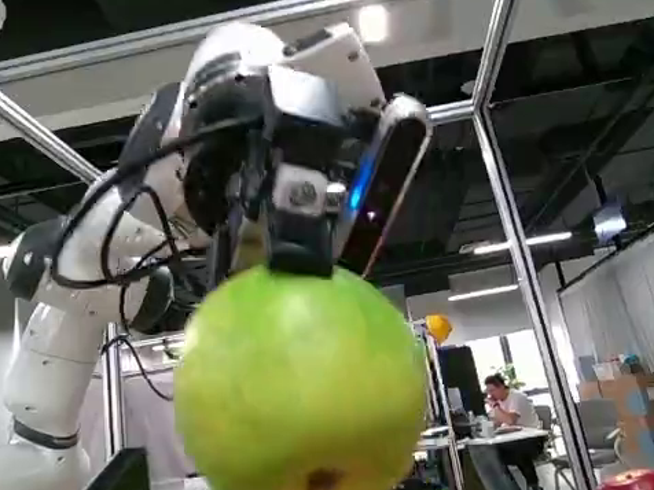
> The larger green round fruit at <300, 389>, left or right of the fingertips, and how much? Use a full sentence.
The off-center distance of the larger green round fruit at <300, 389> from the gripper centerline is 0.4 centimetres left.
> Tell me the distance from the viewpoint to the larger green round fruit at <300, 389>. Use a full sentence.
Seen from the camera, the larger green round fruit at <300, 389> lies at a depth of 16.8 centimetres.
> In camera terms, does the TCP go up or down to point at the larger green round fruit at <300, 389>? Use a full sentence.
Aiming the end effector at the larger green round fruit at <300, 389> requires, in the camera image, a move up.
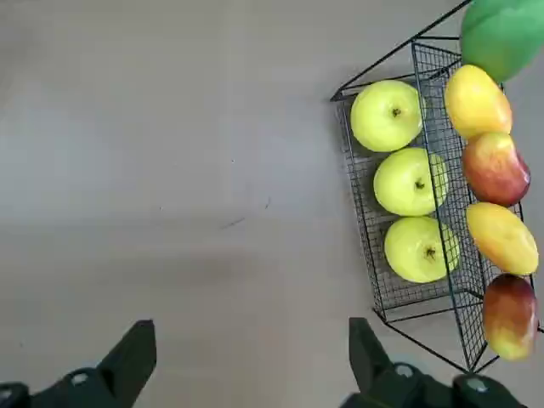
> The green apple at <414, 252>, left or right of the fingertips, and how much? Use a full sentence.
The off-center distance of the green apple at <414, 252> from the gripper centerline is 22.5 centimetres right.
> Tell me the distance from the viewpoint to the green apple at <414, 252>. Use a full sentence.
Seen from the camera, the green apple at <414, 252> lies at a depth of 50.6 centimetres.
